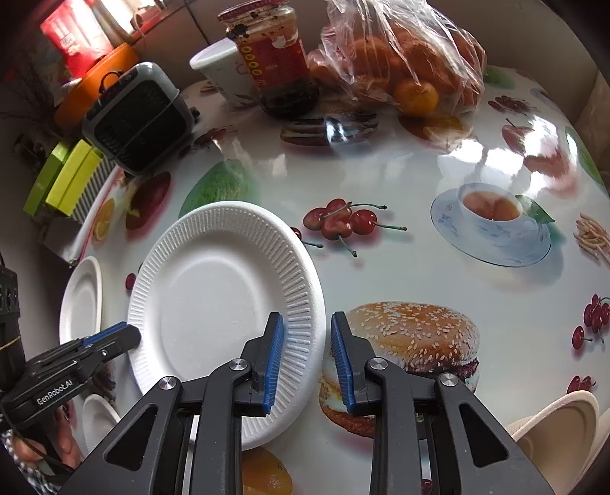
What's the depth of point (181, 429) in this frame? 5.3 centimetres
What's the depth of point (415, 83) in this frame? 14.2 centimetres
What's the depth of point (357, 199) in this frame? 15.7 centimetres
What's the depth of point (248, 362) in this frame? 7.9 centimetres
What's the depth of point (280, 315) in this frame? 12.0 centimetres
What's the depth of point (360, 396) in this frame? 6.6 centimetres
